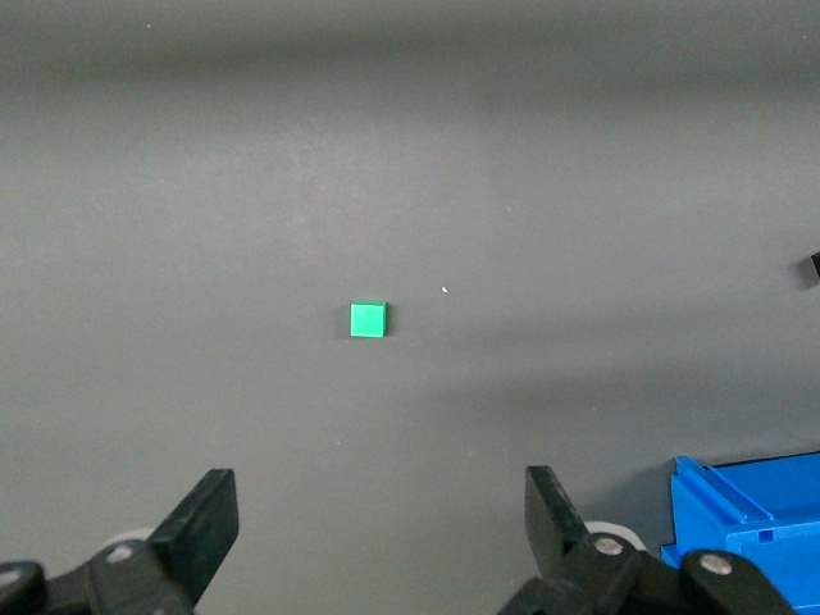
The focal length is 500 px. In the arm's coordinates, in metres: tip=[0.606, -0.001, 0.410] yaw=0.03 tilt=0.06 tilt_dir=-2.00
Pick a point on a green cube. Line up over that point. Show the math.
Green cube: at (368, 319)
Going straight down, the gripper lands at: (414, 317)
Error right in the image ≈ -0.050 m
Error up in the image ≈ 0.001 m
Image right, in the arm's axes = (cos(yaw), sin(yaw)) = (cos(0.03), sin(0.03)) = (1.000, 0.030)
Image up, in the arm's axes = (-sin(yaw), cos(yaw)) = (-0.030, 1.000)
Move = error right · image right + error up · image up = -0.050 · (1.000, 0.030) + 0.001 · (-0.030, 1.000) = (-0.050, -0.001) m
Goal = tip + move = (0.606, -0.001) + (-0.050, -0.001) = (0.556, -0.002) m
Distance to move = √((-0.050)² + (-0.001)²) = 0.050 m
Lined up before moving (within 0.02 m)? 0.050 ≥ 0.02, so no
